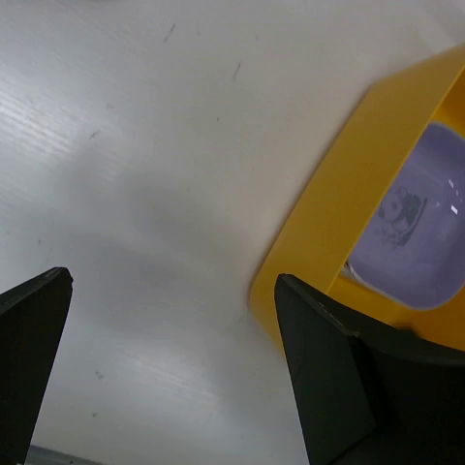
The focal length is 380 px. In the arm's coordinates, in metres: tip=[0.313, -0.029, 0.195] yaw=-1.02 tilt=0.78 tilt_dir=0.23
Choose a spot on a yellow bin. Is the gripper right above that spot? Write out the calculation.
Yellow bin: at (443, 89)
Going straight down, the gripper lands at: (116, 224)
Gap right in the picture ≈ 0.200 m
Gap up in the picture ≈ 0.098 m
Picture right, in the arm's axes = (cos(yaw), sin(yaw)) = (cos(-1.02), sin(-1.02)) = (0.523, -0.852)
Picture up, in the arm's axes = (-sin(yaw), cos(yaw)) = (0.852, 0.523)
Move = gap right × picture right + gap up × picture up = 0.200 × (0.523, -0.852) + 0.098 × (0.852, 0.523) = (0.188, -0.119) m
Target = tip + move = (0.313, -0.029) + (0.188, -0.119) = (0.501, -0.148) m
Length of the move = √(0.188² + (-0.119)²) = 0.222 m
Lined up (within 0.02 m)? 0.222 ≥ 0.02, so no
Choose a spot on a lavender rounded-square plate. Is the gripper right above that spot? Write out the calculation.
Lavender rounded-square plate: at (417, 252)
Going straight down, the gripper lands at: (116, 224)
Gap right in the picture ≈ 0.274 m
Gap up in the picture ≈ -0.029 m
Picture right, in the arm's axes = (cos(yaw), sin(yaw)) = (cos(-1.02), sin(-1.02)) = (0.523, -0.852)
Picture up, in the arm's axes = (-sin(yaw), cos(yaw)) = (0.852, 0.523)
Move = gap right × picture right + gap up × picture up = 0.274 × (0.523, -0.852) + (-0.029) × (0.852, 0.523) = (0.119, -0.249) m
Target = tip + move = (0.313, -0.029) + (0.119, -0.249) = (0.432, -0.278) m
Length of the move = √(0.119² + (-0.249)²) = 0.276 m
Lined up (within 0.02 m)? 0.276 ≥ 0.02, so no
